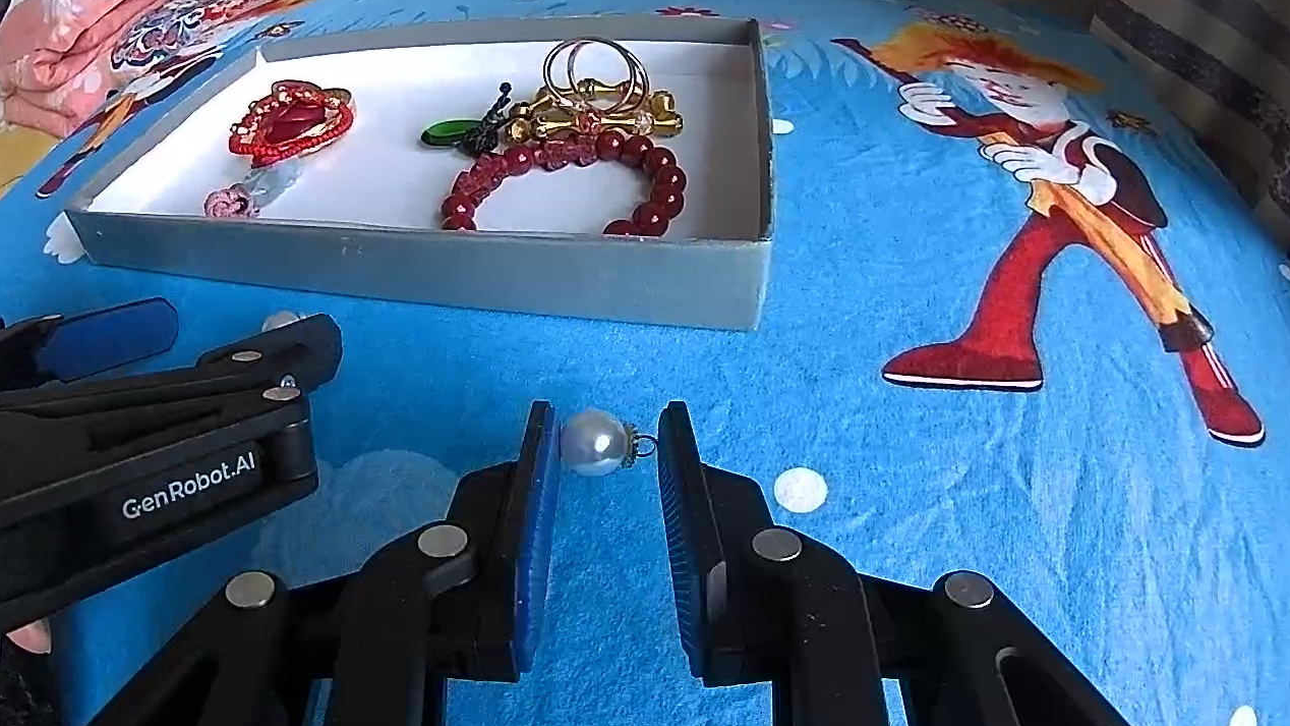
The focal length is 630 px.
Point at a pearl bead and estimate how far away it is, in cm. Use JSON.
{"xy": [595, 443], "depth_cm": 12.3}
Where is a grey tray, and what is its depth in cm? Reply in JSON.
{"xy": [438, 266], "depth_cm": 17.6}
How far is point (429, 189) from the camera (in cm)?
23.8
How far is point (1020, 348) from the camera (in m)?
0.160
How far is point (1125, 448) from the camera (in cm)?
12.8
